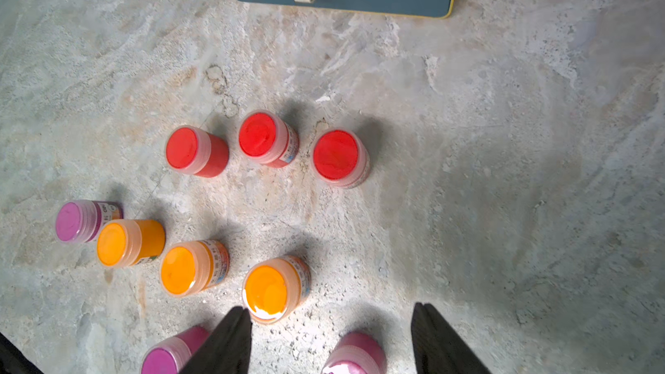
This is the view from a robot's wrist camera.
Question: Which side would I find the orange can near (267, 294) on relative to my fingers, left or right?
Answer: left

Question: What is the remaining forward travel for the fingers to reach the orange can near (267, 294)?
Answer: 5 cm

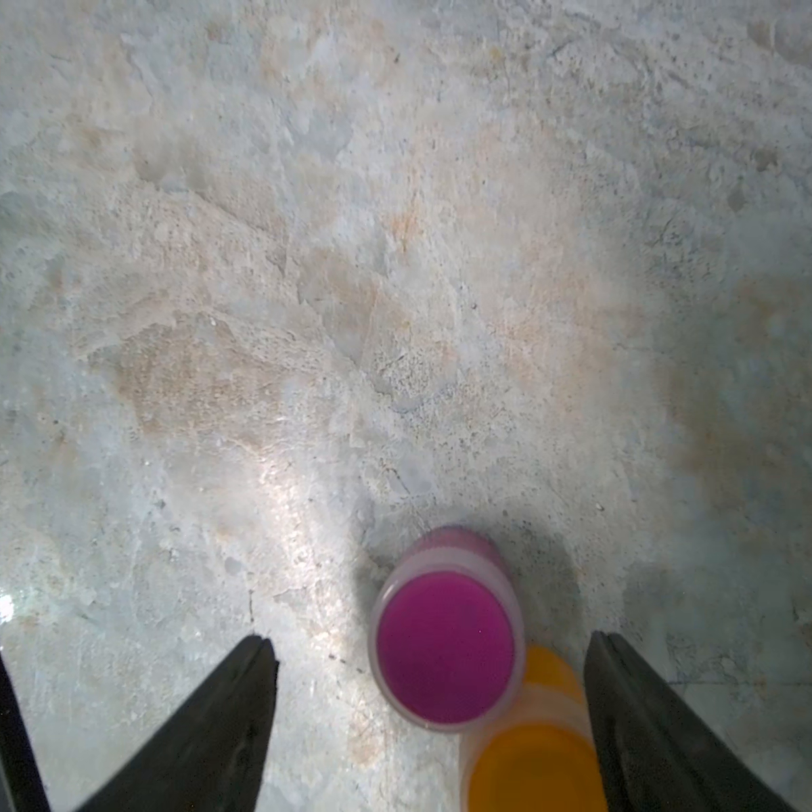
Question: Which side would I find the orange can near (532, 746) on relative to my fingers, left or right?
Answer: right

